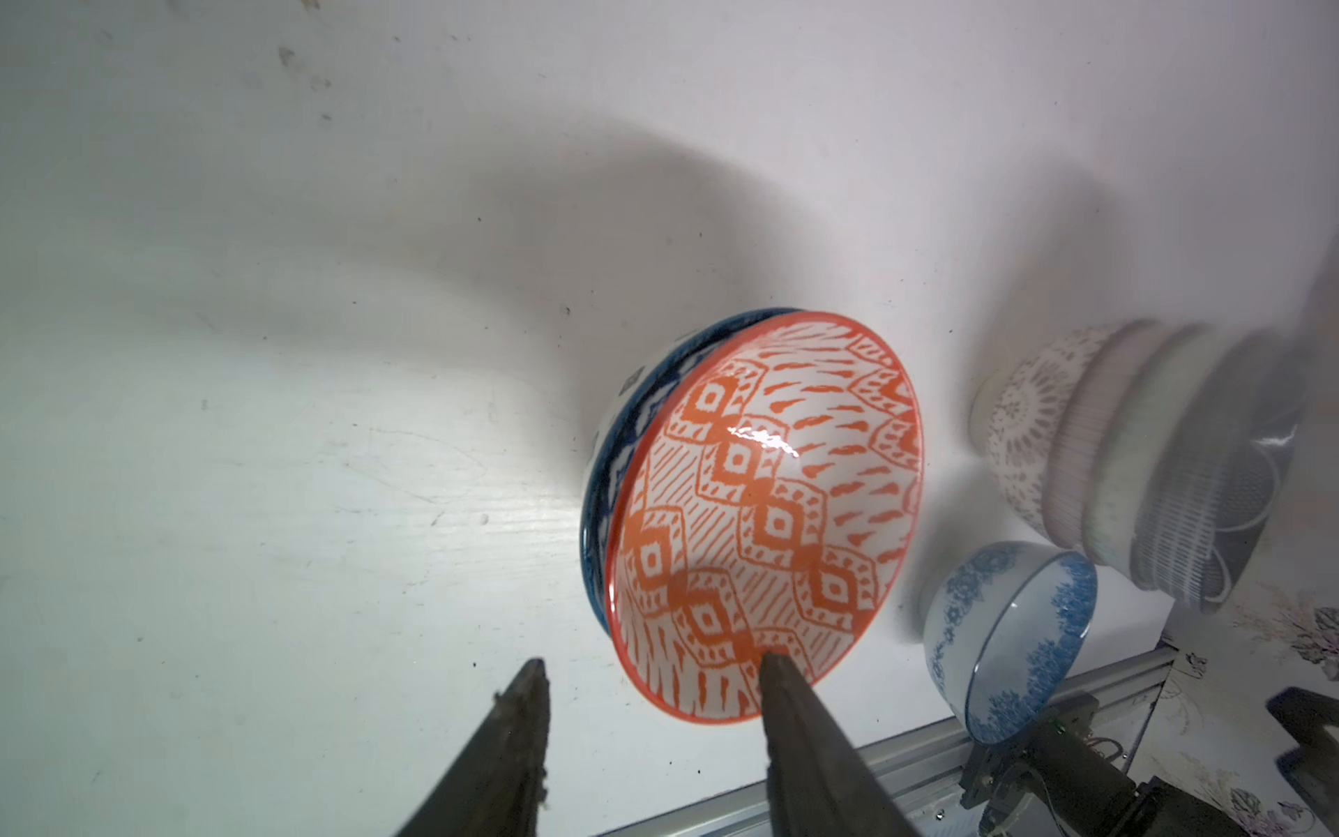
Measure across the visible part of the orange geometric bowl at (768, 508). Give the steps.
True size ≈ 11.5 cm
Edge pixels: (686, 719), (842, 317)
Size in pixels = √((842 − 686)² + (719 − 317)²) = 431 px
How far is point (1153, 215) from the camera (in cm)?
30.1
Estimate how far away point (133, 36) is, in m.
0.108
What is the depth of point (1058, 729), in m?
0.431
